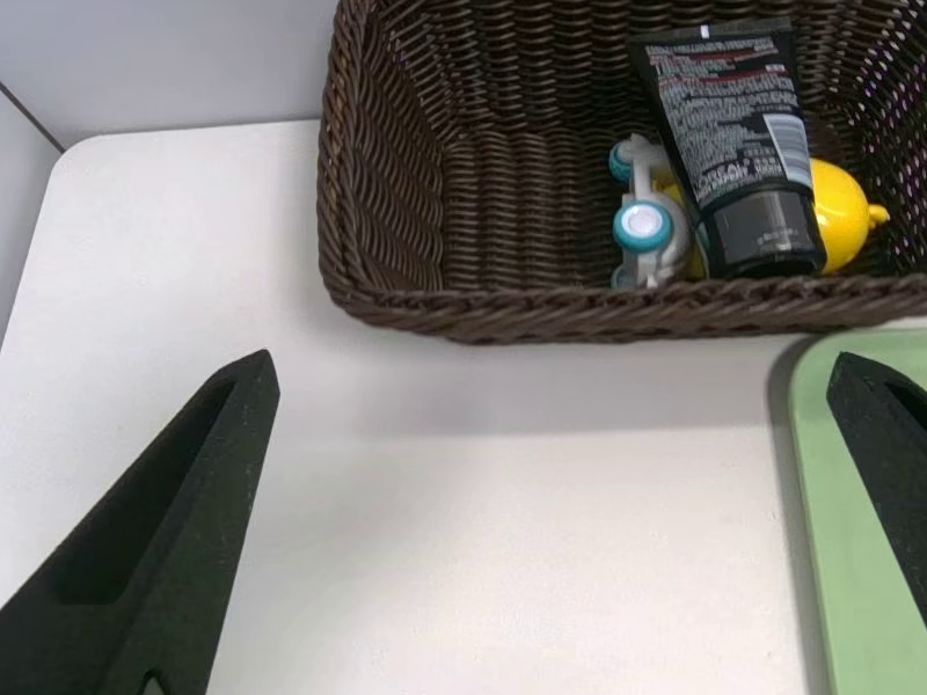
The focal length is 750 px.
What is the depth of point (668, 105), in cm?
32.4
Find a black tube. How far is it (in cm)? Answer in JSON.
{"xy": [737, 148], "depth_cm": 30.6}
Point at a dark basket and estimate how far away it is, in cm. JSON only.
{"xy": [570, 313], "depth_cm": 28.4}
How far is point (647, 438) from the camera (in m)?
0.367
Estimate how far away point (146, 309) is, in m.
0.428
